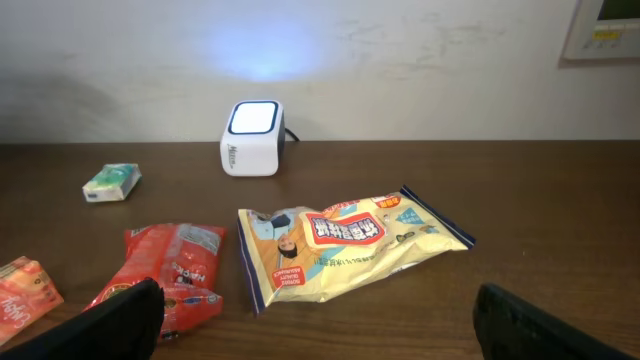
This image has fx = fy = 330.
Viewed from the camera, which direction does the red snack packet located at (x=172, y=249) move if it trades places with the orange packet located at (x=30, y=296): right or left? left
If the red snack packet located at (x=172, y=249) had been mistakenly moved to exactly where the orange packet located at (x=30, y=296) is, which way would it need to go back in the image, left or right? right
